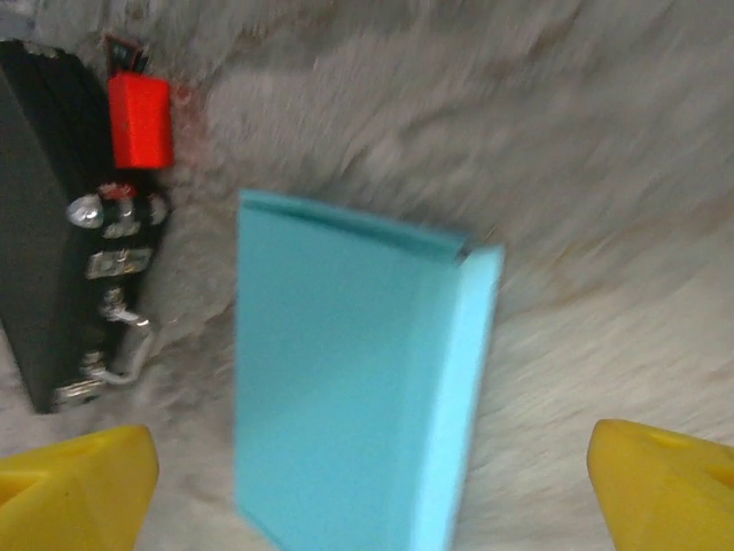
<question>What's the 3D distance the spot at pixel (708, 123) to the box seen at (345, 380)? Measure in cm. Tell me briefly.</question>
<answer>Estimated: 15.8cm.</answer>
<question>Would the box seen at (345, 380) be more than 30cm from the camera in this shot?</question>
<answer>no</answer>
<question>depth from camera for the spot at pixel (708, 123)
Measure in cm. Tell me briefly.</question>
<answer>About 13.1cm from the camera.</answer>
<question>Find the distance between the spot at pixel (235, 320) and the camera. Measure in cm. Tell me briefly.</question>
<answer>About 30.7cm.</answer>
